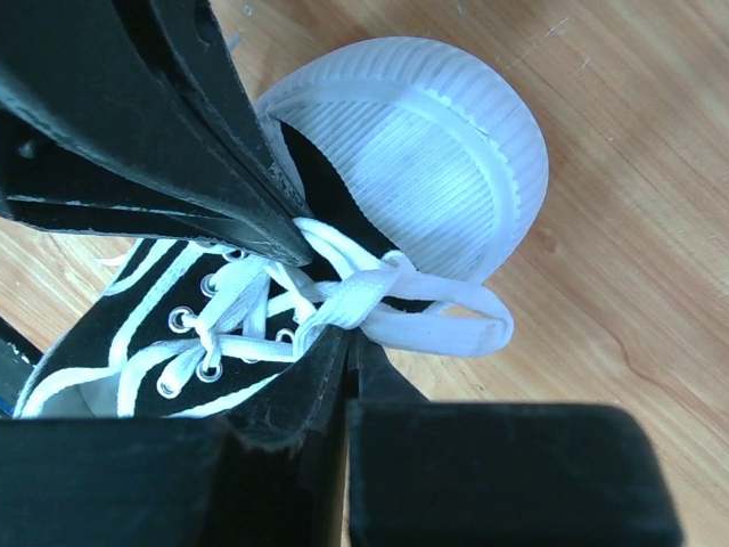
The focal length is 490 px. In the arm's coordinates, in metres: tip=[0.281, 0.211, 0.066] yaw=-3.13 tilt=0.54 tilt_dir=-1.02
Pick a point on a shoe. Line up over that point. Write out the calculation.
Shoe: pixel (401, 128)
Going straight down, the gripper lands at: (396, 263)
Error right in the picture ≈ 0.013 m
Error up in the picture ≈ 0.059 m
Picture right, in the arm's axes = (cos(yaw), sin(yaw)) = (cos(-3.13), sin(-3.13)) = (-1.000, -0.012)
Picture up, in the arm's axes = (-sin(yaw), cos(yaw)) = (0.012, -1.000)
Move = error right * picture right + error up * picture up = 0.013 * (-1.000, -0.012) + 0.059 * (0.012, -1.000) = (-0.012, -0.059) m
Goal = tip + move = (0.281, 0.211) + (-0.012, -0.059) = (0.269, 0.152) m
Distance to move = sqrt((-0.012)^2 + (-0.059)^2) = 0.060 m
Already lined up (within 0.02 m)? 0.060 >= 0.02, so no
